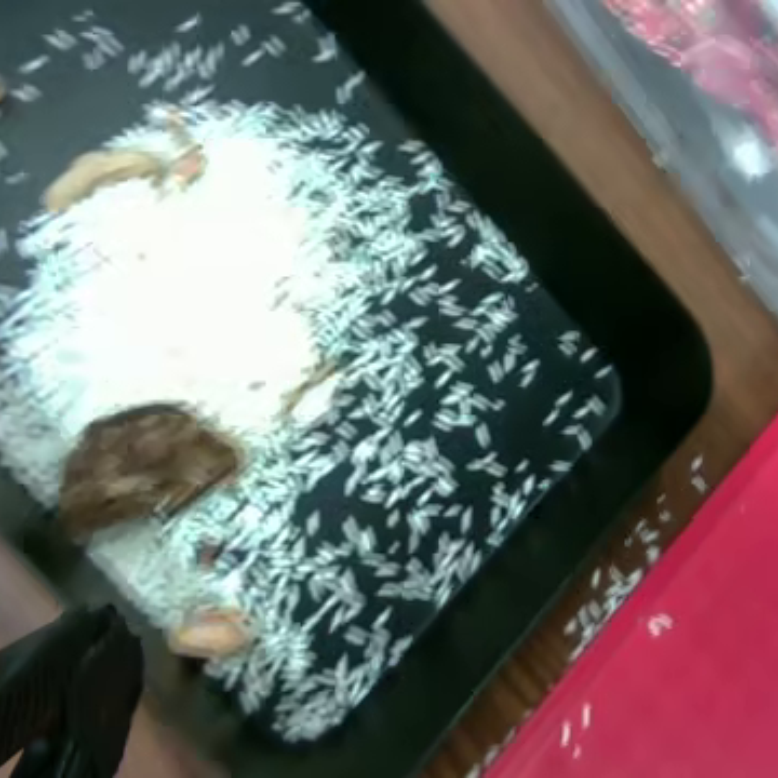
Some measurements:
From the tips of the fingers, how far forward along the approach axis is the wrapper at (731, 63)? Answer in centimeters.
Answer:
25.3 centimeters.
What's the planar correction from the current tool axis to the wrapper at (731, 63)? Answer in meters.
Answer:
0.108 meters to the right, then 0.067 meters up.
